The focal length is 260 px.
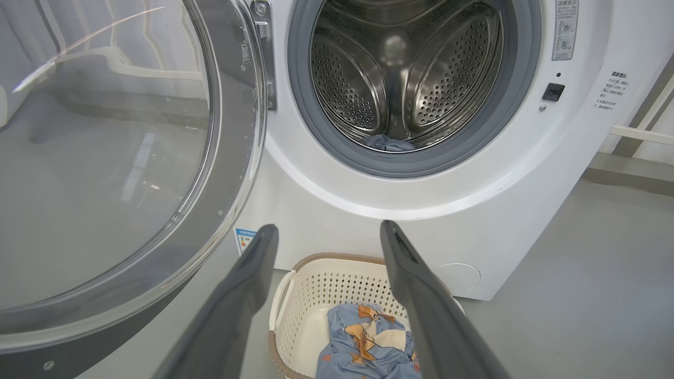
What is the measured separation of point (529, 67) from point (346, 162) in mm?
273

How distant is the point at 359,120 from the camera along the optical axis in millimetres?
638

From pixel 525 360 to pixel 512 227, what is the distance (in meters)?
0.263

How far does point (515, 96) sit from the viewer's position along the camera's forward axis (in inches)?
12.97

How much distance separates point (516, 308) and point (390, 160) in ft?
1.494

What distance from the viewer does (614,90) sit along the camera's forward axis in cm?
29.3

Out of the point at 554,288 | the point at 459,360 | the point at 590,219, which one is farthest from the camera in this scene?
the point at 590,219

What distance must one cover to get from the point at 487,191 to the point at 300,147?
303 mm

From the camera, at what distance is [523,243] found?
1.441 ft

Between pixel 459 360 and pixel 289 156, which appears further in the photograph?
pixel 289 156

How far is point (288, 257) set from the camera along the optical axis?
1.779 feet

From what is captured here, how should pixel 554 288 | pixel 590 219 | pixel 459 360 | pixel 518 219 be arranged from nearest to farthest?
pixel 459 360 → pixel 518 219 → pixel 554 288 → pixel 590 219

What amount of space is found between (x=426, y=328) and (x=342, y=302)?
19.86 inches

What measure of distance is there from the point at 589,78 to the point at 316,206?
1.348 ft

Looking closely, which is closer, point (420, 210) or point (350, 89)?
point (420, 210)

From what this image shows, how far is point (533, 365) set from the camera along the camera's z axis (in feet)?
1.481

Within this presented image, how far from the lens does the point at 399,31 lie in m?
0.599

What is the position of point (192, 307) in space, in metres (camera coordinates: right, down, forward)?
(-0.280, 0.246, 0.505)

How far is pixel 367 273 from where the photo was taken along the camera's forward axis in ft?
1.608

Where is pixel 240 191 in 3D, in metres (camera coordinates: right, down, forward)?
(-0.092, 0.008, 0.252)

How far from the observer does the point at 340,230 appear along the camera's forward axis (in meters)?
0.478

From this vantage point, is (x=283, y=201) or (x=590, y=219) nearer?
(x=283, y=201)

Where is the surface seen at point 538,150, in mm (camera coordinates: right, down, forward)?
(289, -47, 355)
